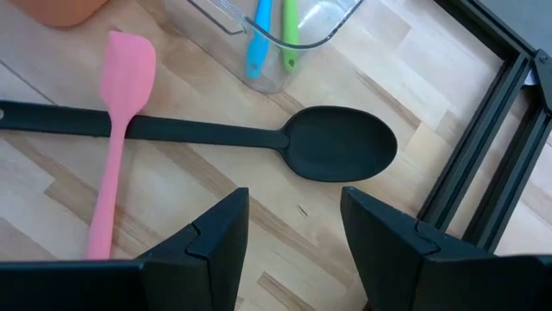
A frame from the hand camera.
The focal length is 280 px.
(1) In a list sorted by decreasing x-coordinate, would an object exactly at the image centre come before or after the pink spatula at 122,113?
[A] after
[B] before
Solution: B
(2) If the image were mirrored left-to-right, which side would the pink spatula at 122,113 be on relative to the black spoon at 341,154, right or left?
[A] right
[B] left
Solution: A
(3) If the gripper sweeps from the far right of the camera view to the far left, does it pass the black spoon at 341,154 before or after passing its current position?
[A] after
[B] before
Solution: B
